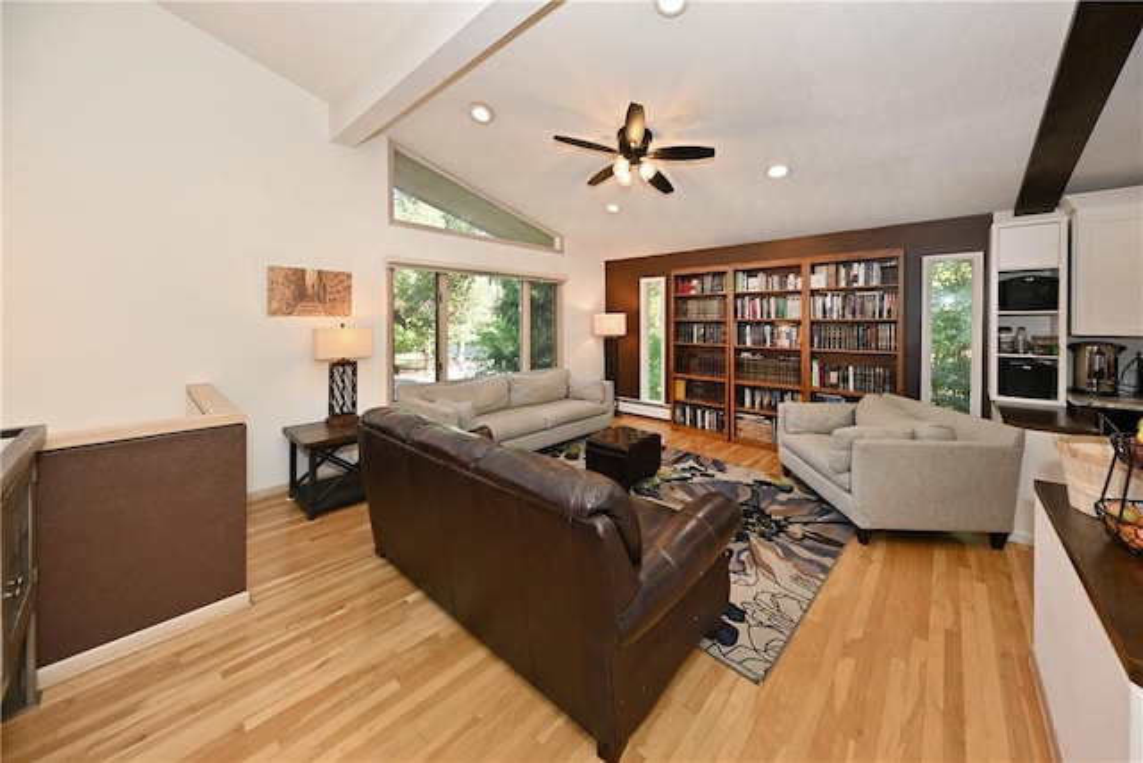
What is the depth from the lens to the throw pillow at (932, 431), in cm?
275.4
